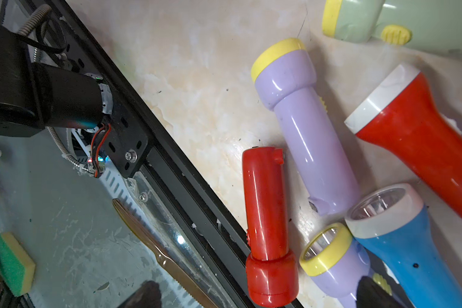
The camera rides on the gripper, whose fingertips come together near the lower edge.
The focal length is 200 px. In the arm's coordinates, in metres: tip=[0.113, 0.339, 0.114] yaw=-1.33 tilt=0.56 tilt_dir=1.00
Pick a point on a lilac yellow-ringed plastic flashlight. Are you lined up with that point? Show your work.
Lilac yellow-ringed plastic flashlight: at (282, 70)
Going straight down, the gripper lands at: (304, 226)
Offset right in the image ≈ -0.008 m
Offset up in the image ≈ 0.115 m
Image right, in the arm's axes = (cos(yaw), sin(yaw)) = (cos(-1.33), sin(-1.33)) = (0.238, -0.971)
Image up, in the arm's axes = (-sin(yaw), cos(yaw)) = (0.971, 0.238)
Move = offset right * image right + offset up * image up = -0.008 * (0.238, -0.971) + 0.115 * (0.971, 0.238) = (0.110, 0.035) m
Goal = tip + move = (0.113, 0.339) + (0.110, 0.035) = (0.223, 0.374) m
Length of the move = sqrt(0.110^2 + 0.035^2) = 0.115 m
Lined up (within 0.02 m)? 0.115 >= 0.02, so no
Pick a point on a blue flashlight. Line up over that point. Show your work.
Blue flashlight: at (388, 220)
Going straight down, the gripper lands at: (304, 226)
Offset right in the image ≈ 0.058 m
Offset up in the image ≈ 0.024 m
Image right, in the arm's axes = (cos(yaw), sin(yaw)) = (cos(-1.33), sin(-1.33)) = (0.238, -0.971)
Image up, in the arm's axes = (-sin(yaw), cos(yaw)) = (0.971, 0.238)
Move = offset right * image right + offset up * image up = 0.058 * (0.238, -0.971) + 0.024 * (0.971, 0.238) = (0.037, -0.051) m
Goal = tip + move = (0.113, 0.339) + (0.037, -0.051) = (0.150, 0.288) m
Length of the move = sqrt(0.037^2 + (-0.051)^2) = 0.063 m
Lined up before the move (within 0.02 m)? 0.063 >= 0.02, so no
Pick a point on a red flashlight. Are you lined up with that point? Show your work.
Red flashlight: at (270, 263)
Going straight down, the gripper lands at: (304, 226)
Offset right in the image ≈ -0.020 m
Offset up in the image ≈ -0.021 m
Image right, in the arm's axes = (cos(yaw), sin(yaw)) = (cos(-1.33), sin(-1.33)) = (0.238, -0.971)
Image up, in the arm's axes = (-sin(yaw), cos(yaw)) = (0.971, 0.238)
Move = offset right * image right + offset up * image up = -0.020 * (0.238, -0.971) + (-0.021) * (0.971, 0.238) = (-0.025, 0.014) m
Goal = tip + move = (0.113, 0.339) + (-0.025, 0.014) = (0.088, 0.353) m
Length of the move = sqrt((-0.025)^2 + 0.014^2) = 0.029 m
Lined up (within 0.02 m)? 0.029 >= 0.02, so no
